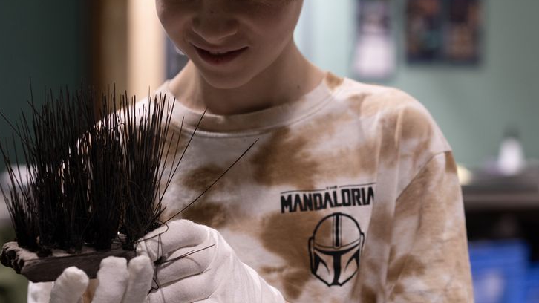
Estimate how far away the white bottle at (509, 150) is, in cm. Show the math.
Edge pixels: (515, 128), (509, 175)
Real size: about 19.5 cm
Size in pixels = sqrt((515 - 509)^2 + (175 - 128)^2) = 47 px
Focal length: about 840 px
Distance = focal length * real size / size in pixels = 840 * 19.5 / 47 = 348.5 cm
